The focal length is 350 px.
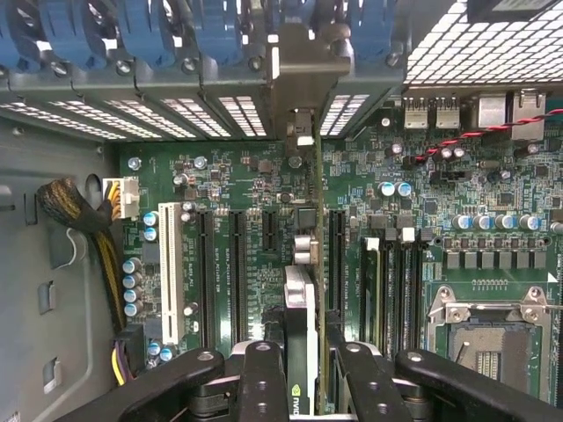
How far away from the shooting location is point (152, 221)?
0.21 meters

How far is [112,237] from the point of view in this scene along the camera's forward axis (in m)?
0.20

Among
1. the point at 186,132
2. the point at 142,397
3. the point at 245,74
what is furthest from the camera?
the point at 186,132

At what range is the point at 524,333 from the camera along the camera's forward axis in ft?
0.70

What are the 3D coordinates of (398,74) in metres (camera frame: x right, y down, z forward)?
(0.035, -0.043, 0.104)

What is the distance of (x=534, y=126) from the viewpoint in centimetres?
17.9

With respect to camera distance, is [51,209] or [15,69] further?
[51,209]

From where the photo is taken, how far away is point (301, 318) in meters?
0.14

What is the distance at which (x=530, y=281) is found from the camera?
213 mm

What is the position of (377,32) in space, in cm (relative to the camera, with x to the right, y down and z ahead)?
(2.6, -4.8, 9.1)

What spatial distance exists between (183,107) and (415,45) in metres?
0.09

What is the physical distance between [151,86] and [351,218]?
14.2 centimetres

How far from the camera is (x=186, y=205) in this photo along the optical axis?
8.29 inches

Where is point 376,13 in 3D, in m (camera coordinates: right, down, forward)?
(0.025, -0.052, 0.088)

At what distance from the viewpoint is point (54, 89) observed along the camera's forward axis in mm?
108

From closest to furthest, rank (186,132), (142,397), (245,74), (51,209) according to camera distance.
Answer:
(142,397), (245,74), (51,209), (186,132)

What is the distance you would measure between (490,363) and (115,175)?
10.61 inches

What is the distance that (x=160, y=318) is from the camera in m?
0.22

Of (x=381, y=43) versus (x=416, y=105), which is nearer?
(x=381, y=43)

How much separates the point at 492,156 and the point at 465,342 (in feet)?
0.38

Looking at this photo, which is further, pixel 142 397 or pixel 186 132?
pixel 186 132

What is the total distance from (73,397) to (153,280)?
0.240 ft

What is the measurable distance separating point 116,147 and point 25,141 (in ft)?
0.23
